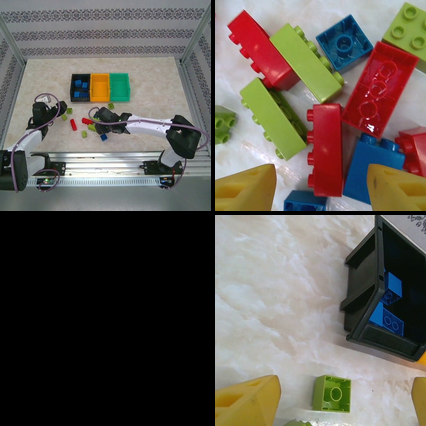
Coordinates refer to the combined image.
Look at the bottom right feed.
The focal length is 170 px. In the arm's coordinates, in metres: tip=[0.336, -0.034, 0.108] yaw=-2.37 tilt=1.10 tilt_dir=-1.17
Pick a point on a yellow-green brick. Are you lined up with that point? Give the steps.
Yellow-green brick: at (332, 393)
Spot straight below the gripper: (286, 398)
Error right in the picture ≈ 0.041 m
Error up in the picture ≈ 0.008 m
Picture right, in the arm's axes = (cos(yaw), sin(yaw)) = (cos(-2.37), sin(-2.37)) = (-0.717, -0.697)
Picture up, in the arm's axes = (-sin(yaw), cos(yaw)) = (0.697, -0.717)
Move = error right × picture right + error up × picture up = 0.041 × (-0.717, -0.697) + 0.008 × (0.697, -0.717) = (-0.024, -0.034) m
New position = tip + move = (0.336, -0.034) + (-0.024, -0.034) = (0.312, -0.068) m
Distance to move = √((-0.024)² + (-0.034)²) = 0.042 m
Lined up (within 0.02 m)? 0.042 ≥ 0.02, so no
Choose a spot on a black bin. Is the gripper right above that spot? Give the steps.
Black bin: at (361, 290)
Spot straight below the gripper: (286, 398)
Error right in the picture ≈ 0.052 m
Error up in the picture ≈ 0.121 m
Picture right, in the arm's axes = (cos(yaw), sin(yaw)) = (cos(-2.37), sin(-2.37)) = (-0.717, -0.697)
Picture up, in the arm's axes = (-sin(yaw), cos(yaw)) = (0.697, -0.717)
Move = error right × picture right + error up × picture up = 0.052 × (-0.717, -0.697) + 0.121 × (0.697, -0.717) = (0.047, -0.123) m
New position = tip + move = (0.336, -0.034) + (0.047, -0.123) = (0.383, -0.157) m
Distance to move = √(0.047² + (-0.123)²) = 0.132 m
Lined up (within 0.02 m)? 0.132 ≥ 0.02, so no
